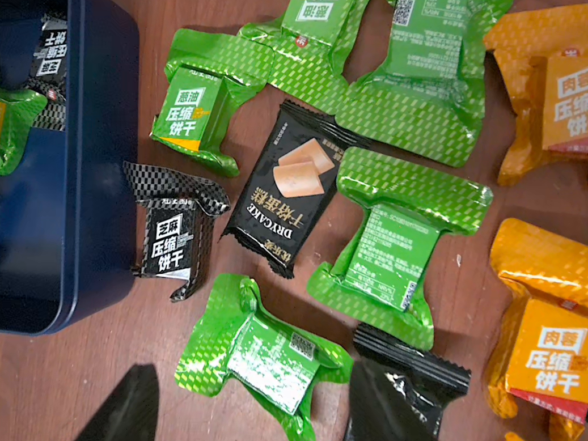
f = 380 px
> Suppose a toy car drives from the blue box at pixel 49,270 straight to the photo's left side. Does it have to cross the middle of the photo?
no
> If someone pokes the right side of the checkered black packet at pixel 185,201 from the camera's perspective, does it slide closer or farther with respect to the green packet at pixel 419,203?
farther
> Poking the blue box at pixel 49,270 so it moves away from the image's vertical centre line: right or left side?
right
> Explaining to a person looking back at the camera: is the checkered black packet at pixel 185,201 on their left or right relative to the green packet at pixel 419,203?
right
